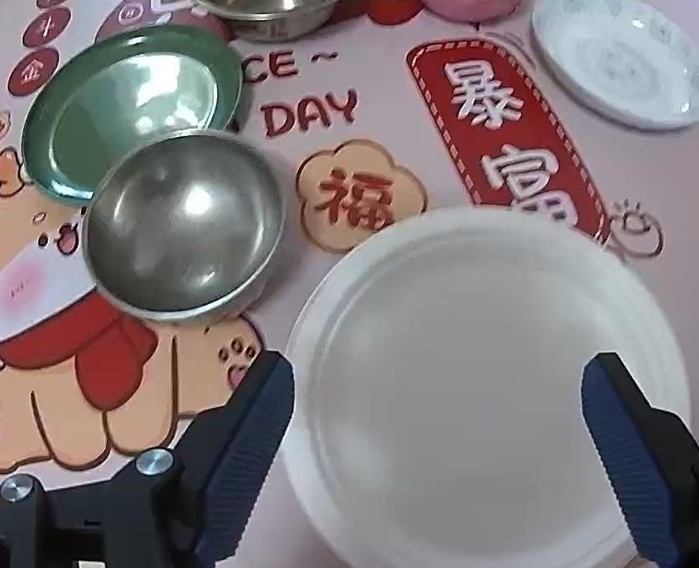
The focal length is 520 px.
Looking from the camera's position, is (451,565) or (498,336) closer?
(451,565)

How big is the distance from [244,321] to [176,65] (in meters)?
0.21

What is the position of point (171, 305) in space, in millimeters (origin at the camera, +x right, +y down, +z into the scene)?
(-88, 12, 243)

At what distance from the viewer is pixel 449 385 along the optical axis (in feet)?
0.89

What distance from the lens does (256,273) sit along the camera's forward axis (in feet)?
0.77

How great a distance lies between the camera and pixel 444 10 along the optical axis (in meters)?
0.38

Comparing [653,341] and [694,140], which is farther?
[694,140]

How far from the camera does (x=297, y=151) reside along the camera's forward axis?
1.099 ft

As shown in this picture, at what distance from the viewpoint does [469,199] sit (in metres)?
0.32

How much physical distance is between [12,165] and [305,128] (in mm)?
236

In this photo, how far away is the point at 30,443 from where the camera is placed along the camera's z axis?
0.25 metres

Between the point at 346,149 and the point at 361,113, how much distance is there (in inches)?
1.40

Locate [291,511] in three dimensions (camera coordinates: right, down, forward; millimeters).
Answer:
(-33, 117, 246)

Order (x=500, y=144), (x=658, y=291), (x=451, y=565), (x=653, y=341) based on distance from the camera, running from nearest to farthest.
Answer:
(x=451, y=565)
(x=653, y=341)
(x=658, y=291)
(x=500, y=144)

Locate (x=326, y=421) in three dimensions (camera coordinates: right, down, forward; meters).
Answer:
(-0.013, 0.069, 0.252)

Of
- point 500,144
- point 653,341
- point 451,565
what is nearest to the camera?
point 451,565

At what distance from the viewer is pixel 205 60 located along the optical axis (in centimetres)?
35.2

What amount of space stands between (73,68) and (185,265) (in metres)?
0.23

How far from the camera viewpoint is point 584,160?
0.34 meters

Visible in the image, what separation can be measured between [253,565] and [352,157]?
0.26 meters

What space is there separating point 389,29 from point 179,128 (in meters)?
0.19

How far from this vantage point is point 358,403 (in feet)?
0.88

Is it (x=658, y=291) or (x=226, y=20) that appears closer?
(x=658, y=291)
